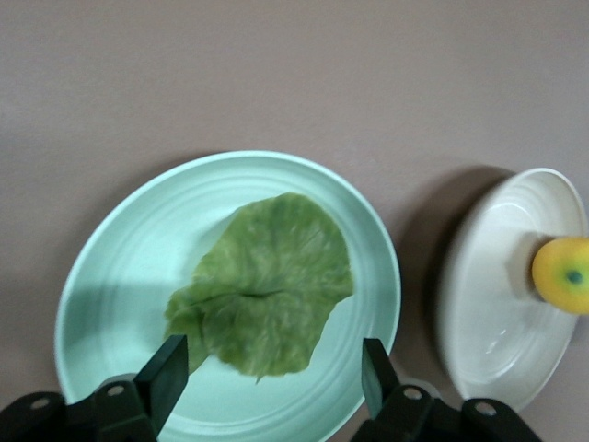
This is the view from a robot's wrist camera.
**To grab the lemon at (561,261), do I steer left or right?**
right

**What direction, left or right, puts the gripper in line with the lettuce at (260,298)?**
left

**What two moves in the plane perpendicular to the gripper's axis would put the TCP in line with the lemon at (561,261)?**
22.7 centimetres right and 2.1 centimetres up

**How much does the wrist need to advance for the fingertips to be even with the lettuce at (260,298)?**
5.3 centimetres

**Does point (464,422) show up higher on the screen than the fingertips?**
no

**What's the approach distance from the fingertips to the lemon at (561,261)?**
12.9 centimetres

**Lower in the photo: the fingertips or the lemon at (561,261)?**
the fingertips

